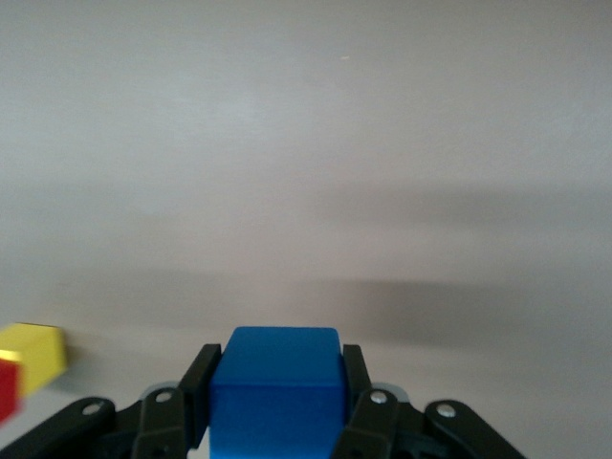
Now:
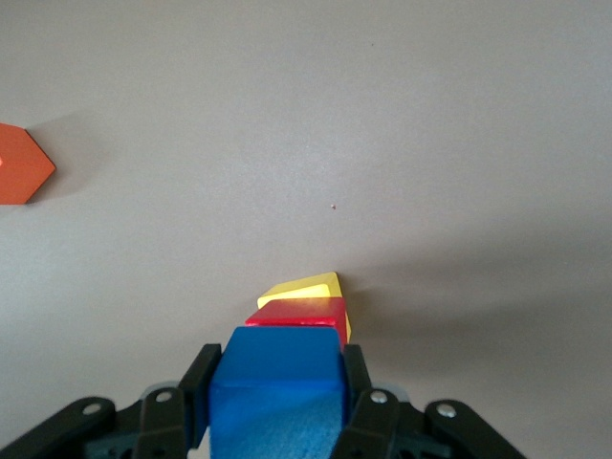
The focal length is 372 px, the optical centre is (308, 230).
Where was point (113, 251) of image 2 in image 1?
out of view
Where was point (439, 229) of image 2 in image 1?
[138, 327]
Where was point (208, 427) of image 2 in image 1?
on the gripper
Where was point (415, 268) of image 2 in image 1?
[119, 346]
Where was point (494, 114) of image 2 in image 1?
[188, 264]
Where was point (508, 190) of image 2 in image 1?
[187, 318]
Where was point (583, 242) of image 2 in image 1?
hidden
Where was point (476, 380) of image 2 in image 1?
hidden
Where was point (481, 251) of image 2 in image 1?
[163, 350]
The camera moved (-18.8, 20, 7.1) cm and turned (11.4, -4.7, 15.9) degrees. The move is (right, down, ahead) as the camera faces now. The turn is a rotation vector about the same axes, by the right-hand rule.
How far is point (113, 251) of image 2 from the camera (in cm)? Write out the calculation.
In image 1: out of view, so can't triangulate
Estimated depth: about 31.6 cm
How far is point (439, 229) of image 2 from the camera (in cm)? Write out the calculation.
In image 1: (138, 327)
Lens distortion: small
With the camera's turn undone = (138, 327) rotated by (-11.4, 4.7, -15.9) degrees = (205, 449)
Parallax in x = 205 - 439 = -234 px
Pixels from centre = 205 - 308 = -103 px
Depth = (focal length * move right - pixels from centre * move ahead) / parallax = (372 * (-18.8) - (-103) * 7.1) / (-234) = (-6993.6 - (-731.3)) / (-234) = -6262.3 / (-234) = 26.8 cm
